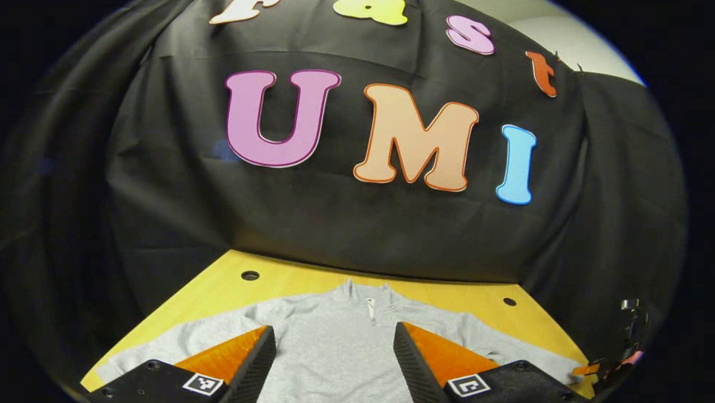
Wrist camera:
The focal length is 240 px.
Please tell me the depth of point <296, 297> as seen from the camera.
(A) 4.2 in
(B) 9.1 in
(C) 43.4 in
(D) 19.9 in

D

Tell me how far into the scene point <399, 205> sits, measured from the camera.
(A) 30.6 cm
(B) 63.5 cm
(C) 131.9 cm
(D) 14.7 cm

B

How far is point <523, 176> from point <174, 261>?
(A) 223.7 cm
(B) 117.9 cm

B

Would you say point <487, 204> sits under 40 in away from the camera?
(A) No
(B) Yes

B

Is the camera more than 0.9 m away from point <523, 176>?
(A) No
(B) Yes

A

